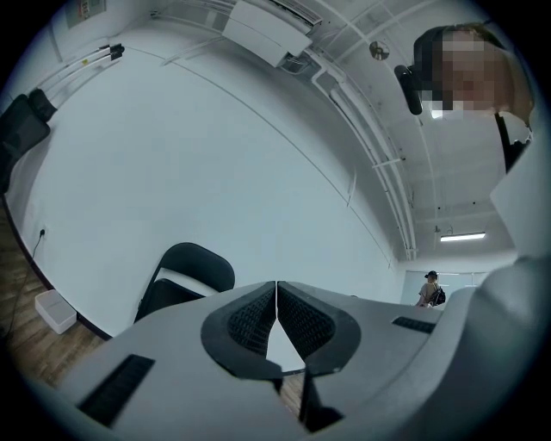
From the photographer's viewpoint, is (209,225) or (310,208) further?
(310,208)

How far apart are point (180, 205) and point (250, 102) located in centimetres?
111.4

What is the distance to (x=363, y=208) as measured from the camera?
5.846 ft

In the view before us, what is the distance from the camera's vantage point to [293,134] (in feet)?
3.90

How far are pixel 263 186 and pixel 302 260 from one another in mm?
686

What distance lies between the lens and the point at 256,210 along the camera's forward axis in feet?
2.96

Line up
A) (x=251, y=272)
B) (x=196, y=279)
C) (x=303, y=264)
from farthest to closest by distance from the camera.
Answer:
(x=303, y=264), (x=251, y=272), (x=196, y=279)

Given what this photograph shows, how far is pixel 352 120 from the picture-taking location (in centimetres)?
115.6

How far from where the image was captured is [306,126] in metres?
1.32

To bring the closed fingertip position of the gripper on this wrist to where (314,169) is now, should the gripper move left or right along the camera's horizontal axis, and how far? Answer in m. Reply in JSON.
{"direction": "right", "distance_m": 0.398}

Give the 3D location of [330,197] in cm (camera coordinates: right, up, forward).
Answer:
(59.5, 23.0, 135.2)

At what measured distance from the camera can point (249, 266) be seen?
83.0cm

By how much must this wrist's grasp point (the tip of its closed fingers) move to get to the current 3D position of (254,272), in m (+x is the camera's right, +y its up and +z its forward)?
(-0.154, -0.316, 0.734)

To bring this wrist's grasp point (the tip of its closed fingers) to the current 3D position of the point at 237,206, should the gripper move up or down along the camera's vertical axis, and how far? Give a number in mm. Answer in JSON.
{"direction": "up", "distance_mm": 135}

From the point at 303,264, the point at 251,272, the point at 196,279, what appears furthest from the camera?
the point at 303,264

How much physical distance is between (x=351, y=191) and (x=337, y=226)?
62.8 centimetres

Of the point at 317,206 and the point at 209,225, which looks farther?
the point at 317,206

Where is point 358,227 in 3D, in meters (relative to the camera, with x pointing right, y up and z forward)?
(1.157, -0.129, 1.638)

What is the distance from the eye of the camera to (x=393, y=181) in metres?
1.53

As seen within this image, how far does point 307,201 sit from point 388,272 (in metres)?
3.03

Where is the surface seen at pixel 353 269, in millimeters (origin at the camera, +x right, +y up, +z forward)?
(1008, -658, 1481)

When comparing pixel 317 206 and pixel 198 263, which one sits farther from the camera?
pixel 317 206

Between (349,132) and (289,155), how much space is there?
178.6 cm

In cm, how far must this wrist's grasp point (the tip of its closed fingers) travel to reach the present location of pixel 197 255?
74.3

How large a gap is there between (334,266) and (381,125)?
5.577 feet

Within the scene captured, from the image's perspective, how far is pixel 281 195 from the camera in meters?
1.02

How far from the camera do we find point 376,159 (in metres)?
1.41
